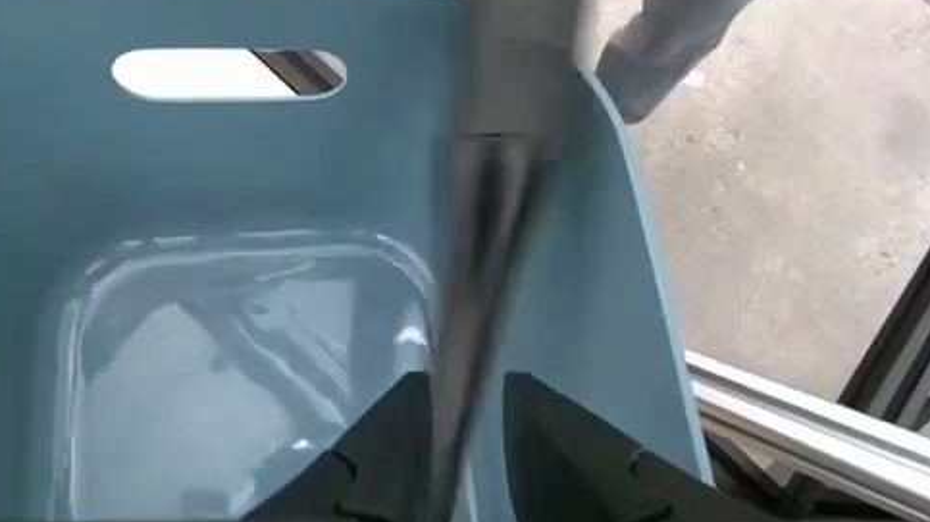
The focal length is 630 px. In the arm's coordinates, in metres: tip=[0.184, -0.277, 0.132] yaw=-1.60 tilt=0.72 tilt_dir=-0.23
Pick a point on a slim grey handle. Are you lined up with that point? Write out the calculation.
Slim grey handle: at (509, 120)
Going straight down, the gripper lands at: (381, 471)
Offset right in the picture ≈ 0.014 m
Offset up in the picture ≈ 0.066 m
Picture right, in the arm's axes = (cos(yaw), sin(yaw)) = (cos(-1.60), sin(-1.60)) = (-0.029, -1.000)
Picture up, in the arm's axes = (-sin(yaw), cos(yaw)) = (1.000, -0.029)
Move = offset right × picture right + offset up × picture up = 0.014 × (-0.029, -1.000) + 0.066 × (1.000, -0.029) = (0.066, -0.016) m
Goal = tip + move = (0.184, -0.277) + (0.066, -0.016) = (0.250, -0.293) m
Length of the move = √(0.066² + (-0.016)²) = 0.068 m
Lined up (within 0.02 m)? 0.068 ≥ 0.02, so no
